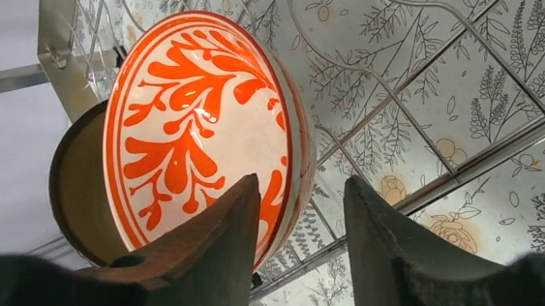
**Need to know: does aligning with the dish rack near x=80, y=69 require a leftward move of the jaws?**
yes

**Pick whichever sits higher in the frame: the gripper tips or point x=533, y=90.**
point x=533, y=90

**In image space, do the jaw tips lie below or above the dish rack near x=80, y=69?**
below

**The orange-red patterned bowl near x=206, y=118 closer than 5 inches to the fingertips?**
yes

